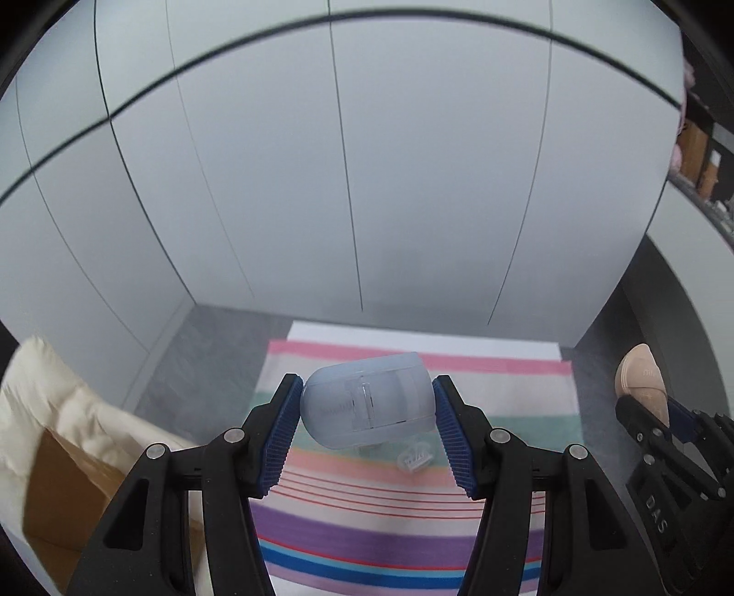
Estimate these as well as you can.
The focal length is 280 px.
camera to the spot at pixel (475, 412) distance pls
Answer: 8.4 centimetres
Need depth of the pale blue translucent plastic case from the camera. It may not be in the frame, in which case answer "absent".
Answer: 11.0 centimetres
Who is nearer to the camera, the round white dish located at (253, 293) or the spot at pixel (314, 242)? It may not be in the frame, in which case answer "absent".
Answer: absent
Is the striped cloth located at (413, 518) further away from the camera than the spot at pixel (595, 276)? Yes or no? It may not be in the frame, in which case answer "absent".
Answer: no
Camera-to-spot at pixel (473, 94) range?
Answer: 43.4 centimetres
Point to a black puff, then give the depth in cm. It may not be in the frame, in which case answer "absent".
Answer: absent
